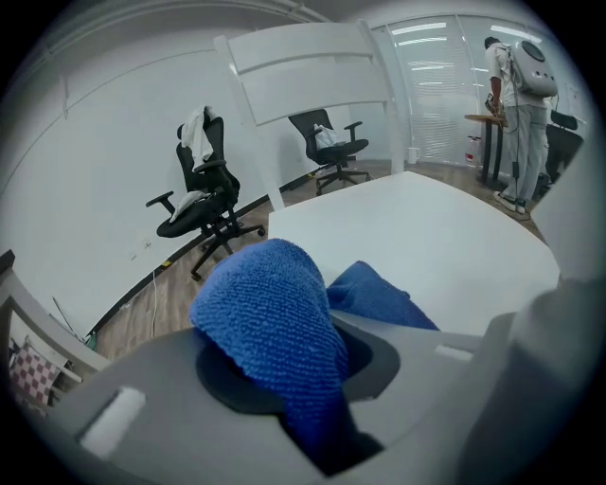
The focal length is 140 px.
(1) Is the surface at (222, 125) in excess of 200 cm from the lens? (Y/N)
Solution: N
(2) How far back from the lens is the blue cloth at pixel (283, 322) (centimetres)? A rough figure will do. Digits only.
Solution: 7
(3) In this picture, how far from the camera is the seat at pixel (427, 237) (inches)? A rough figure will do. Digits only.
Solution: 6
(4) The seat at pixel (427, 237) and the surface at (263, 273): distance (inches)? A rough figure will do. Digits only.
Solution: 8
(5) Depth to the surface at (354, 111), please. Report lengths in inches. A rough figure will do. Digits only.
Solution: 80
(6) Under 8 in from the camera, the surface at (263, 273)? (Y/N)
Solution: Y
